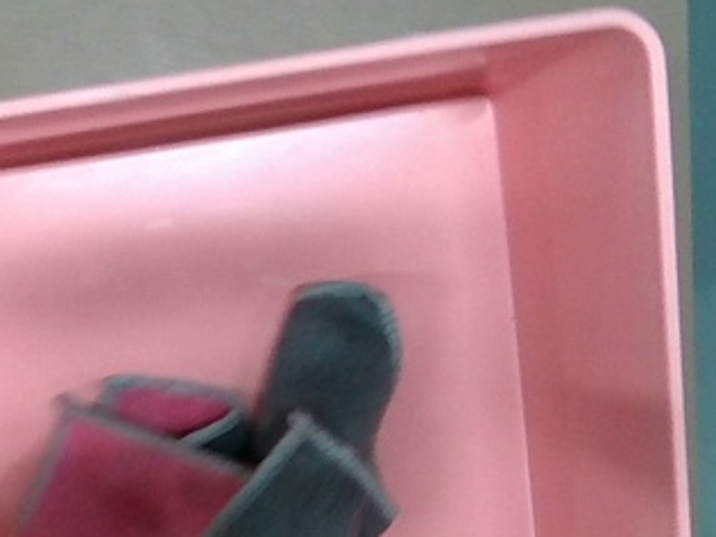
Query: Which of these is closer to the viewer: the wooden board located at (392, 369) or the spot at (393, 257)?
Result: Can't see any wooden board.
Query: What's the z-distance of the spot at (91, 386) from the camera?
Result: 0.313 meters.
